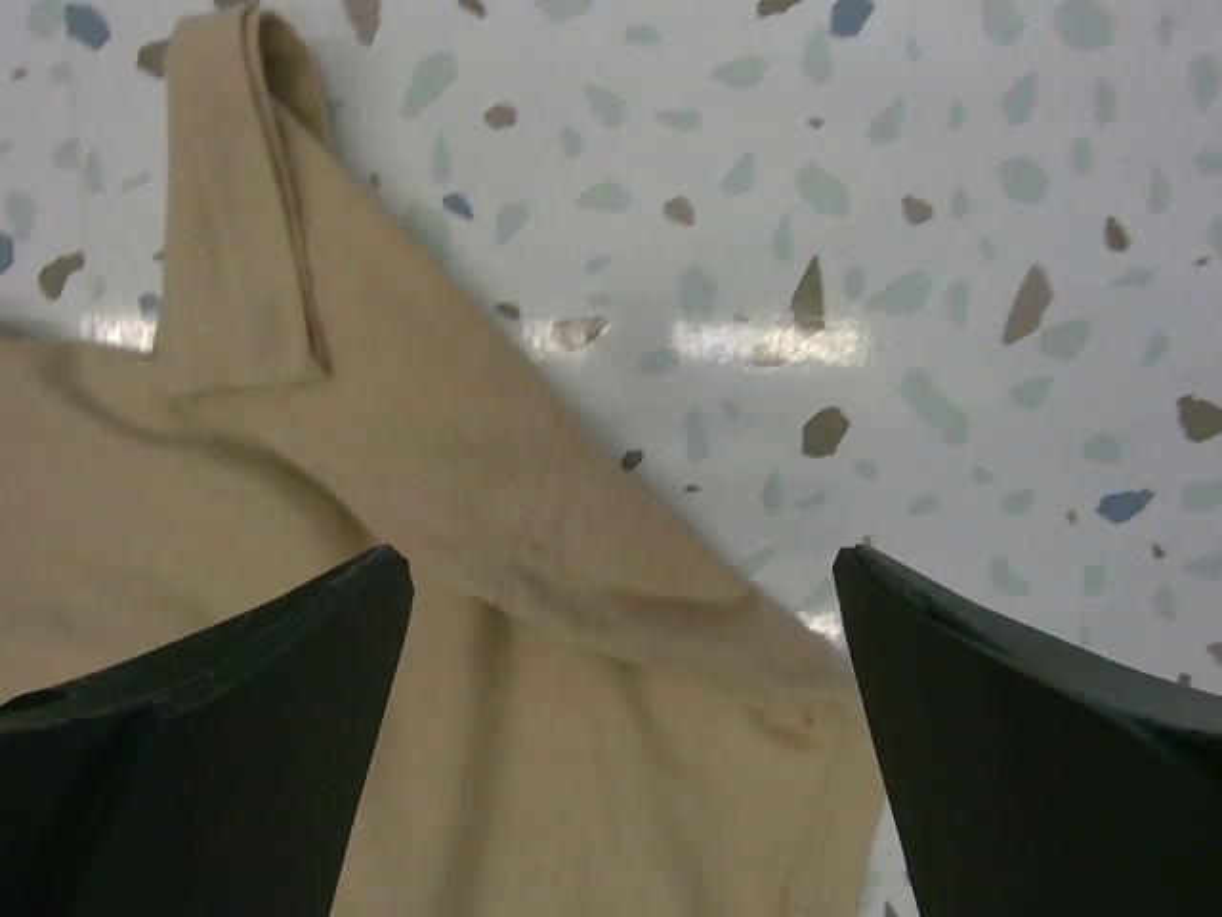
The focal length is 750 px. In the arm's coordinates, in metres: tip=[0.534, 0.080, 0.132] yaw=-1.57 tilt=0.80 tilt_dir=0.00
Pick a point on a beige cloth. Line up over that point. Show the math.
Beige cloth: at (621, 740)
Spot straight below the gripper: (621, 495)
Offset right in the image ≈ 0.000 m
Offset up in the image ≈ -0.091 m
Image right, in the arm's axes = (cos(yaw), sin(yaw)) = (cos(-1.57), sin(-1.57)) = (0.001, -1.000)
Image up, in the arm's axes = (-sin(yaw), cos(yaw)) = (1.000, 0.001)
Move = offset right · image right + offset up · image up = 0.000 · (0.001, -1.000) + (-0.091) · (1.000, 0.001) = (-0.091, 0.000) m
Target = tip + move = (0.534, 0.080) + (-0.091, 0.000) = (0.443, 0.080) m
Length of the move = √((-0.091)² + 0.000²) = 0.091 m
Already lined up (within 0.02 m)? 0.091 ≥ 0.02, so no
